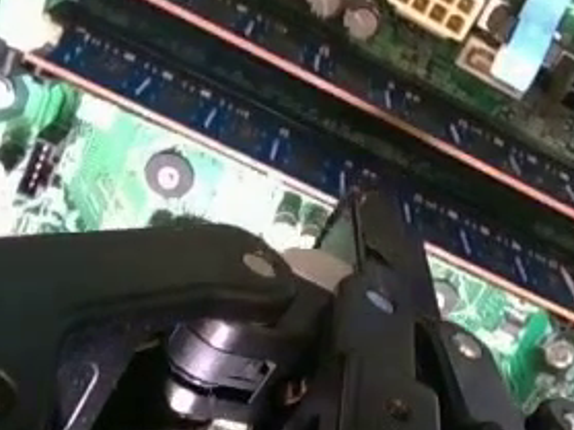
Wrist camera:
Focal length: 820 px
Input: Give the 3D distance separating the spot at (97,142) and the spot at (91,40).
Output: 3.2 cm.
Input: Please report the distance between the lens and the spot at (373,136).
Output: 19.1 cm.
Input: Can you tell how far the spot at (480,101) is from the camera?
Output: 19.0 cm.
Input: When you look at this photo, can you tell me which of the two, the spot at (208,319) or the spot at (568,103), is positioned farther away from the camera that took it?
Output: The spot at (568,103).
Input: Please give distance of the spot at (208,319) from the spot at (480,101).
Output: 11.0 cm.
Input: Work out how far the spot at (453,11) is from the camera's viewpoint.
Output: 17.1 cm.
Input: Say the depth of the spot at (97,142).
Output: 20.2 cm.
